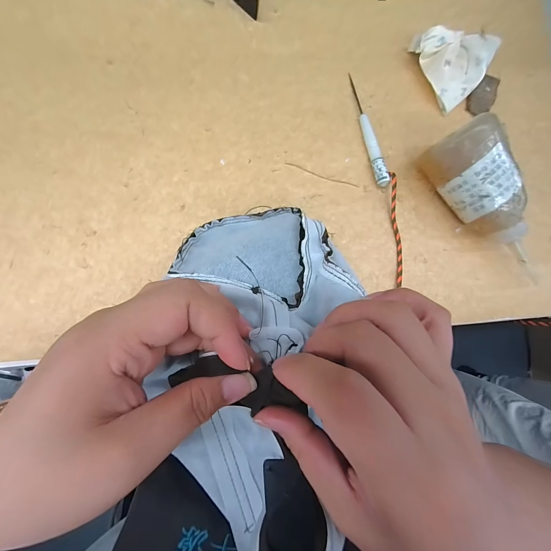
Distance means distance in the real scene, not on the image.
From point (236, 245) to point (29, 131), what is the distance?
9.43 inches

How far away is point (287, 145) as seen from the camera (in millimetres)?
287

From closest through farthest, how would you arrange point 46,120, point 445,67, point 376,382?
point 376,382 < point 46,120 < point 445,67

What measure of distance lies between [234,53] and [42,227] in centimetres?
26.1

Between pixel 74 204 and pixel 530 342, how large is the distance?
1.507 meters

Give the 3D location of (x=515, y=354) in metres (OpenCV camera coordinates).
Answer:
(1.019, 0.335, 1.154)

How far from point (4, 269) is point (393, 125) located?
412 mm

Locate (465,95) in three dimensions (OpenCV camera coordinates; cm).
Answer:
(21.0, -19.9, 30.1)

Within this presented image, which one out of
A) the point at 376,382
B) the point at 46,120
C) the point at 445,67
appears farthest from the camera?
the point at 445,67

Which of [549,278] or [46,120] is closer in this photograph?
[46,120]

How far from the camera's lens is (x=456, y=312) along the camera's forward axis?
286mm

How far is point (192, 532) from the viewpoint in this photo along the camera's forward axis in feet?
0.593

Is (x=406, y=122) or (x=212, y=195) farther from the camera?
(x=406, y=122)

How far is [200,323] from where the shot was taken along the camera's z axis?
4.27 inches

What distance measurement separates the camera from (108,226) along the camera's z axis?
0.258 metres

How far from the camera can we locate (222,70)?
0.941 ft

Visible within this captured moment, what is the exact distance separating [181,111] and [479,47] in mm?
328

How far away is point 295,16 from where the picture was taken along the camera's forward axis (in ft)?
0.988

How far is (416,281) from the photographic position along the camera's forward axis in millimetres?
283

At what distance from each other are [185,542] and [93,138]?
341 millimetres

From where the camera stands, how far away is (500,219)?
0.254 m

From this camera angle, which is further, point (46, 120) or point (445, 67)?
point (445, 67)

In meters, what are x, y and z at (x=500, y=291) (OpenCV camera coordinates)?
(0.240, 0.017, 0.291)
